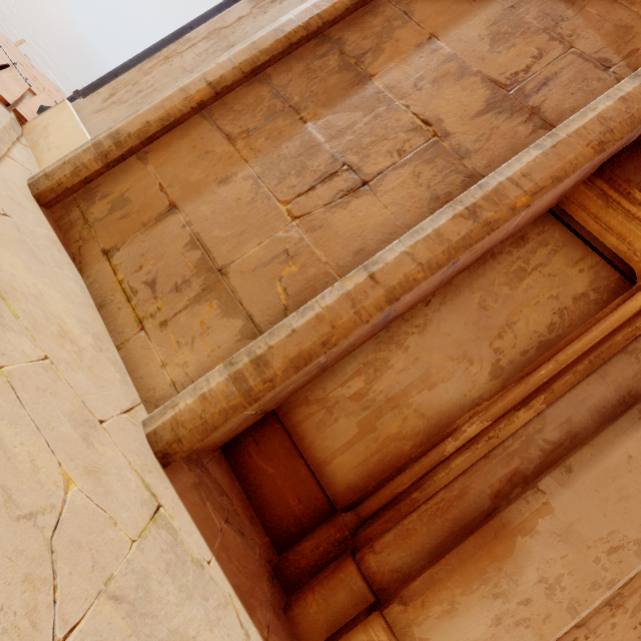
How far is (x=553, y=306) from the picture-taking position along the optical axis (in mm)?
2848

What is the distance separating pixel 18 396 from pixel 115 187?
6.77 feet

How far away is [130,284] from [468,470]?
289 centimetres

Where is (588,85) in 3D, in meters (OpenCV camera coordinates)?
(2.08, -1.82, 2.48)

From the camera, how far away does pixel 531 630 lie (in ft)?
6.24

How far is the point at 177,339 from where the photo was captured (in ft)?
7.62

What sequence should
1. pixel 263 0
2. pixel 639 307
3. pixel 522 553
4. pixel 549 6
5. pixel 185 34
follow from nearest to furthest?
pixel 522 553
pixel 639 307
pixel 549 6
pixel 263 0
pixel 185 34

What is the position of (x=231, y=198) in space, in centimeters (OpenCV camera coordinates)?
(-72, -99, 260)

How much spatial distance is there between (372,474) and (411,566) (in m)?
0.65

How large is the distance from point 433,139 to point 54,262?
3.01 m

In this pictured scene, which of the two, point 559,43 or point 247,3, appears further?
point 247,3

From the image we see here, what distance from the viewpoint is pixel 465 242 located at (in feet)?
7.00

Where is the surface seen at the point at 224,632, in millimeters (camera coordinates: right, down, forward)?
(-480, 1566, 1608)

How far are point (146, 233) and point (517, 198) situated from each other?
9.12ft

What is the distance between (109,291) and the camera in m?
2.50

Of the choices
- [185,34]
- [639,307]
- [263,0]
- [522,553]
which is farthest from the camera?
[185,34]

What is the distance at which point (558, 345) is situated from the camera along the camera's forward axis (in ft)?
8.91

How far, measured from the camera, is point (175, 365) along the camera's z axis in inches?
89.4

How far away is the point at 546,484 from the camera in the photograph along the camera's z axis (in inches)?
83.4

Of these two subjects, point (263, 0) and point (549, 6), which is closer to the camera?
point (549, 6)

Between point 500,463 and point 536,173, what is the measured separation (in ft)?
6.63

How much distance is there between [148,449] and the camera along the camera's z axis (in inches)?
77.7

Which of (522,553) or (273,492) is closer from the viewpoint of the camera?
(522,553)
